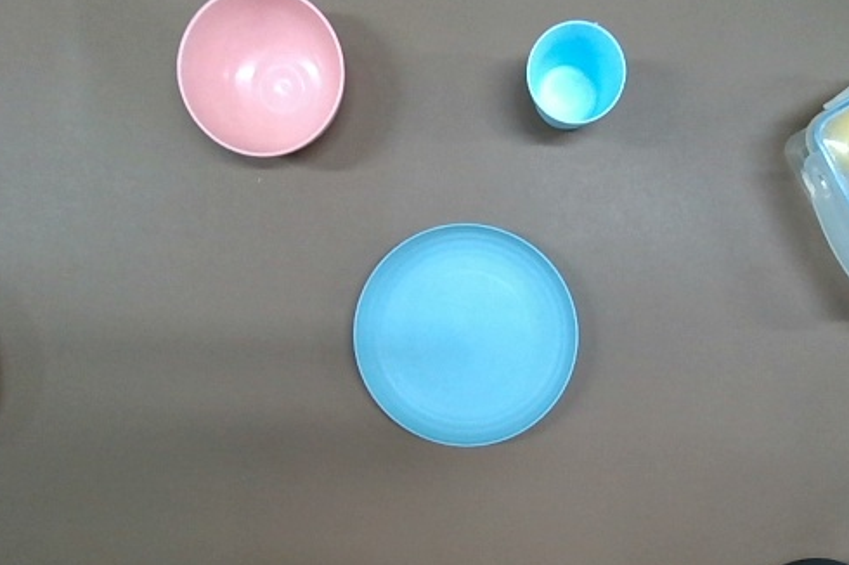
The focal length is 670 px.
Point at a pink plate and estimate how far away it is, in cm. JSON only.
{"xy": [262, 59], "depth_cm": 57.4}
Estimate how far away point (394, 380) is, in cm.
61.6
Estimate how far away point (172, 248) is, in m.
0.61
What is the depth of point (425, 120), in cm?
59.2
